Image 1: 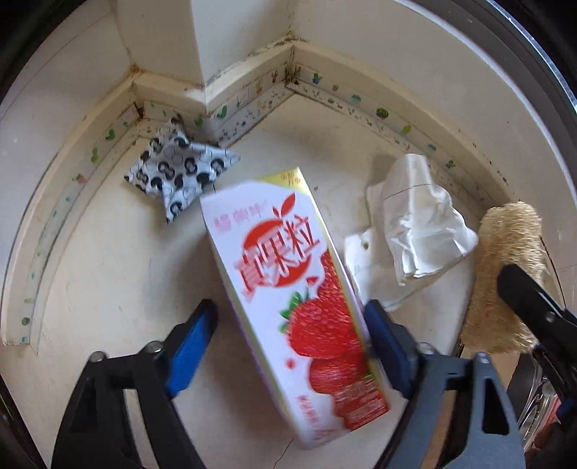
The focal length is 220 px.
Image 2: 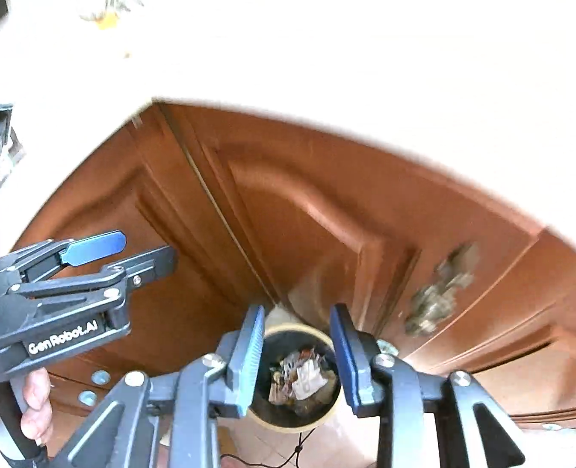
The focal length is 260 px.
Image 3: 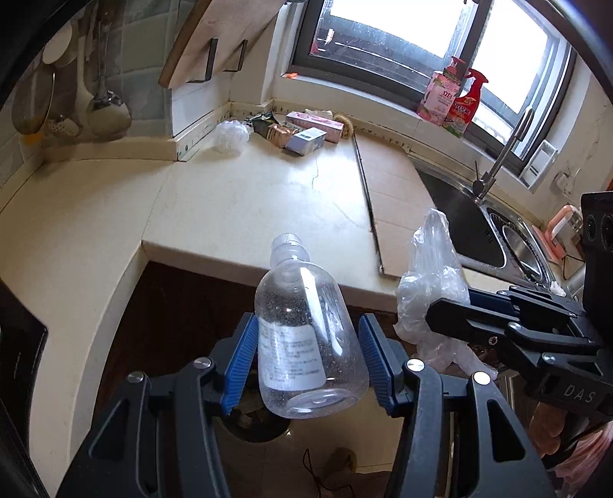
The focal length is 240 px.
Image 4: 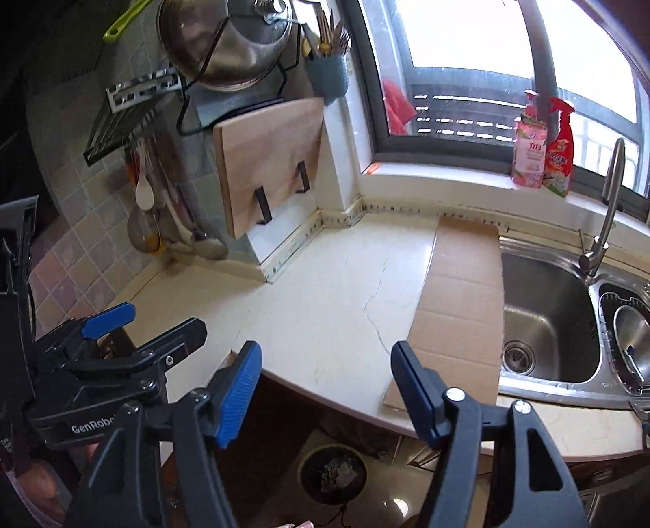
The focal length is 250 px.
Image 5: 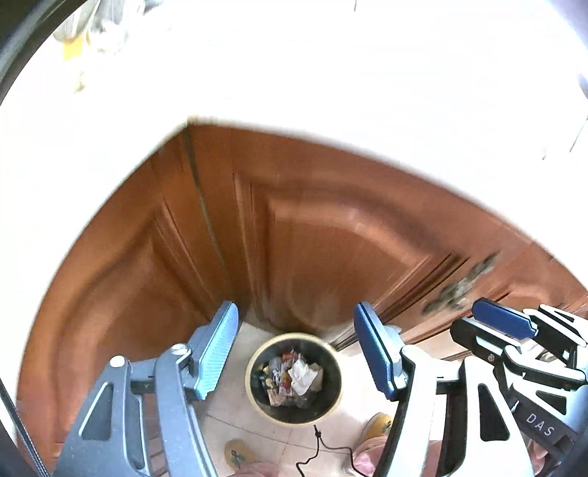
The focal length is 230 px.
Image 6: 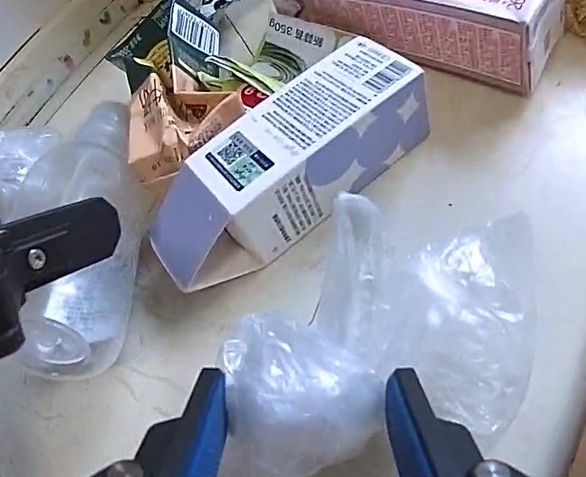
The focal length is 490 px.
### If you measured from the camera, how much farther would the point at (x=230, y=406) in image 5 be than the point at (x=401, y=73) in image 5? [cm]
44.7 cm

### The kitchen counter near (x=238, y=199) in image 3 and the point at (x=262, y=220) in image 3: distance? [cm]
5.1 cm

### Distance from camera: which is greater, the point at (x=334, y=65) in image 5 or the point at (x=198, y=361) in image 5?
The point at (x=334, y=65) in image 5

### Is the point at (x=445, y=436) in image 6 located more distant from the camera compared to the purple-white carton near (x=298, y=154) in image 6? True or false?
False

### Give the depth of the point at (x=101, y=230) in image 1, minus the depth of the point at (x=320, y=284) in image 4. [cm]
-40.6 cm

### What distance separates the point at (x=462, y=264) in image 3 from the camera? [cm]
33.3 cm

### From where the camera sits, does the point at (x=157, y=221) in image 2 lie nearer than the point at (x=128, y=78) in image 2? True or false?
False

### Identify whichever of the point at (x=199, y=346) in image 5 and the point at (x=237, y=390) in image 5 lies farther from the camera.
The point at (x=237, y=390) in image 5

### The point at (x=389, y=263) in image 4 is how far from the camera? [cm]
50.7 cm

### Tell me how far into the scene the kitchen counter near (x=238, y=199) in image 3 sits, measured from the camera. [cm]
30.3 cm

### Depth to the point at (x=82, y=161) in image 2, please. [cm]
19.5 cm

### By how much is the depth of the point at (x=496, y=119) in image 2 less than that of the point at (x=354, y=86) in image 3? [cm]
51.3 cm

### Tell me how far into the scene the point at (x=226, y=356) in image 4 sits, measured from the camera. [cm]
41.8 cm

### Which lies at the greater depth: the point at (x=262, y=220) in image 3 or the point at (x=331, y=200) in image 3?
The point at (x=331, y=200) in image 3

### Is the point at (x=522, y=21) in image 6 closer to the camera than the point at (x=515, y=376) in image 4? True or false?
True

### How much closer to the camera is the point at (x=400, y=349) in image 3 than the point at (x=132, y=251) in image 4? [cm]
55.6 cm

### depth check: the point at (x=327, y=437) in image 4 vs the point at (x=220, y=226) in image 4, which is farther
The point at (x=327, y=437) in image 4

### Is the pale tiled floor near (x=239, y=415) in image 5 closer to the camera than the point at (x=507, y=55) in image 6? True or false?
False

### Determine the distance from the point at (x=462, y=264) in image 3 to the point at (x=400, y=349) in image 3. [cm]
33.7 cm

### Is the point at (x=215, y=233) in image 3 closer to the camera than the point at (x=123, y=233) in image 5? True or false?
False

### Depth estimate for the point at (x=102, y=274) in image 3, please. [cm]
19.5 cm

